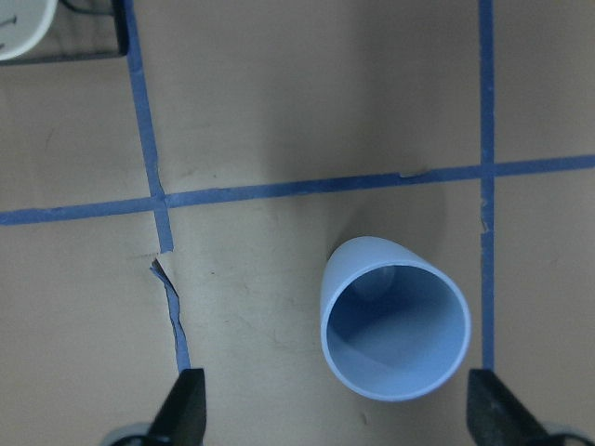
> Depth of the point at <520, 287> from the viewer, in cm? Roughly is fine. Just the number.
33
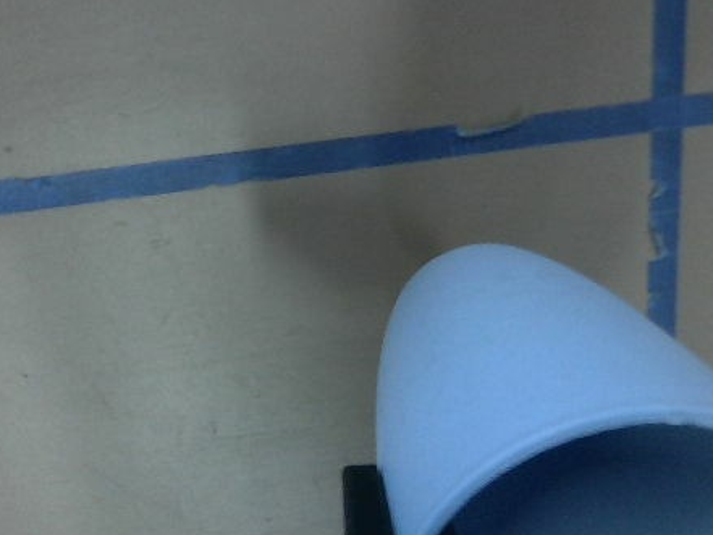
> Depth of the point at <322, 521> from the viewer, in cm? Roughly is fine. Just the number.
27
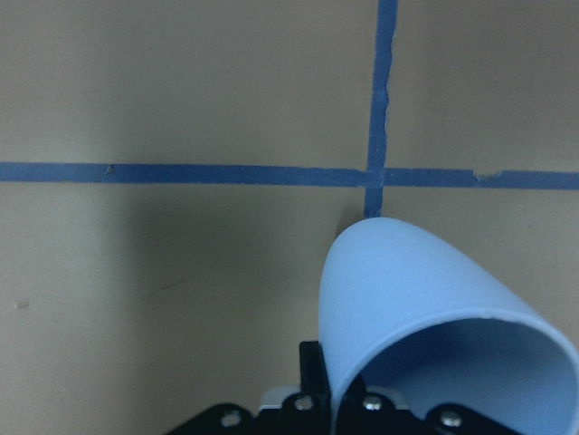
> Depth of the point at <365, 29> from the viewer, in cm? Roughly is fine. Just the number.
21
